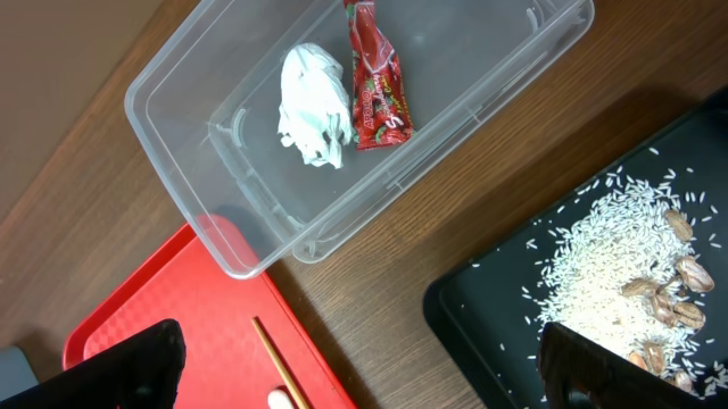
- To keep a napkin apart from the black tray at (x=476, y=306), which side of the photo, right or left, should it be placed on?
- left
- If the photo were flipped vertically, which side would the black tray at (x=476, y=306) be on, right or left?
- right
